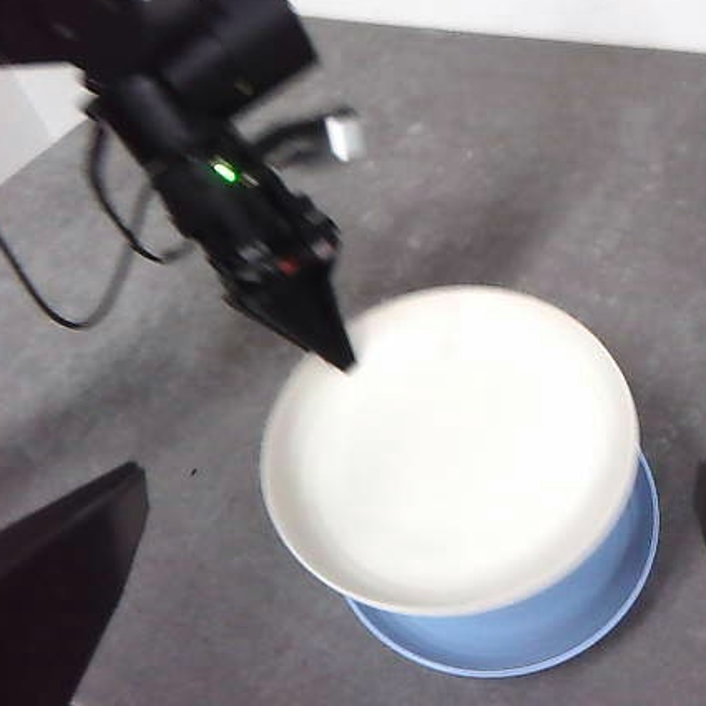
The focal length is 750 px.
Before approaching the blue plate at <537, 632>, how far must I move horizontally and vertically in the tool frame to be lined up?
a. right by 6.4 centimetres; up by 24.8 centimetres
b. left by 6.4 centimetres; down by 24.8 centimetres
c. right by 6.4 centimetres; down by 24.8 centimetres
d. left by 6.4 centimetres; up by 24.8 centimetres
c
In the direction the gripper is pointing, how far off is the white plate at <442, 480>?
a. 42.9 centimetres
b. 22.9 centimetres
b
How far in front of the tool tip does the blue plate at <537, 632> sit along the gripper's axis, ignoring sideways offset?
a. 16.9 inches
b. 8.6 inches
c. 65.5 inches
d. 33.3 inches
b
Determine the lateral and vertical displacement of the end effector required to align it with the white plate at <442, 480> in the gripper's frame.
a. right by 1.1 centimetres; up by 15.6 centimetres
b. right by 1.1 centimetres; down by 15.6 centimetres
b
